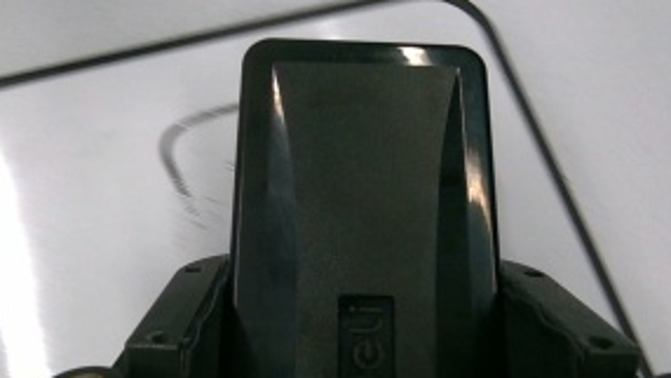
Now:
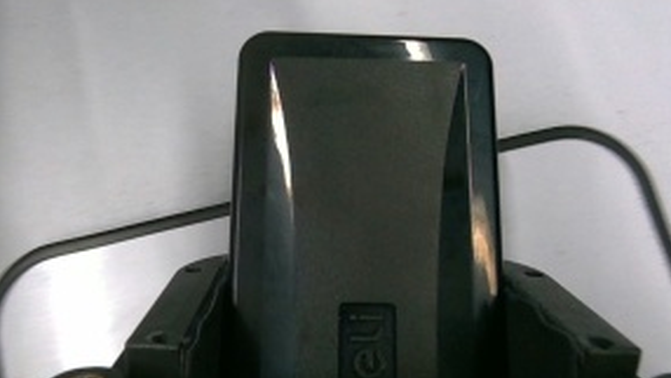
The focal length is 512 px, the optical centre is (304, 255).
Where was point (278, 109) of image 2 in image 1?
moved
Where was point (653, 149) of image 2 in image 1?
[500, 12]
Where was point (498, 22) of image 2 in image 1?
out of view
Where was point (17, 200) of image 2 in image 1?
out of view
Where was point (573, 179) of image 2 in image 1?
[430, 34]
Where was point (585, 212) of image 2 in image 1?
hidden
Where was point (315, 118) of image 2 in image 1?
moved
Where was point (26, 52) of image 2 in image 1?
out of view
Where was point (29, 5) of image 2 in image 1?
out of view
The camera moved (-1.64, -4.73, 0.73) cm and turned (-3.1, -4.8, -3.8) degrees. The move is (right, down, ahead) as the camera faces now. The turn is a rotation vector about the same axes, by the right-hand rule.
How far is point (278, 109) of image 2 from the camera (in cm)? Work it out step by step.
Match in image 1: it moved, so can't triangulate
Depth ≈ 8.4 cm
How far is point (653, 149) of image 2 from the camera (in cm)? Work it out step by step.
Match in image 1: (500, 12)
Lens distortion: small
With the camera's turn undone = (500, 12) rotated by (3.1, 4.8, 3.8) degrees = (575, -17)
Disparity in y = -17 − 149 = -166 px
Pixels from centre = -17 − 255 = -272 px
Depth = (focal length × move down − pixels from centre × move ahead) / disparity = (512 × (-4.73) − (-272) × 0.73) / (-166) = (-2421.76 − (-198.56)) / (-166) = -2223.2 / (-166) = 13.4 cm
